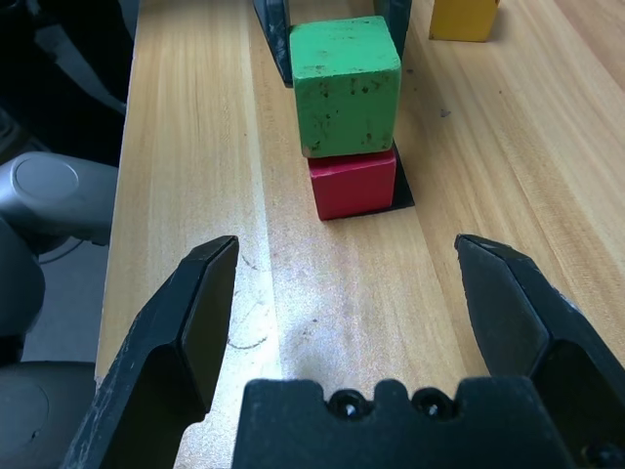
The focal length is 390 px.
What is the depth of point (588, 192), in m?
0.194
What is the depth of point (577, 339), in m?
0.075
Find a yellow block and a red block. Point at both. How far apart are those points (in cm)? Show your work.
Yellow block: at (463, 17), depth ~ 24.4 cm
Red block: at (353, 184), depth ~ 18.0 cm
Gap across the image ~ 14.1 cm
Depth gap = 24.4 - 18.0 = 6.4 cm
Distance = sqrt(gap across the image**2 + depth gap**2) = sqrt(14.1**2 + 6.4**2) = 15.5 cm
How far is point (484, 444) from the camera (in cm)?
5.4
